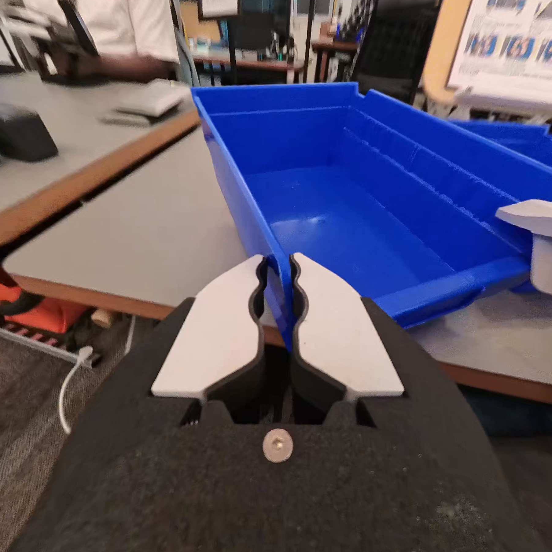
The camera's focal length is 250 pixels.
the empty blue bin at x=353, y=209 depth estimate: 296 mm.
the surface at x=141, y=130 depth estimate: 497 mm.
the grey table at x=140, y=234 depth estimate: 310 mm.
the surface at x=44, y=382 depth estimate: 879 mm.
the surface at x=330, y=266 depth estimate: 236 mm.
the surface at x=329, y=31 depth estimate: 2423 mm.
